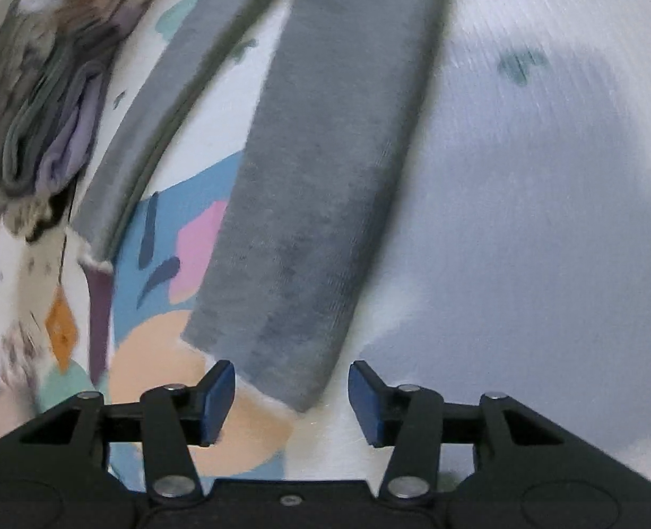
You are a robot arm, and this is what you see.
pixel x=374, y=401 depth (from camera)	0.102 metres
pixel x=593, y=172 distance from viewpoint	0.128 metres
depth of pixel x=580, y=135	0.132 metres
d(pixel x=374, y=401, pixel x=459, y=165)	0.107 metres
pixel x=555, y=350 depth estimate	0.124 metres
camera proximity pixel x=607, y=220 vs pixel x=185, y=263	pixel x=607, y=220
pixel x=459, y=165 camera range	0.159 metres
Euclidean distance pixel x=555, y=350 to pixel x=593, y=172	0.072 metres
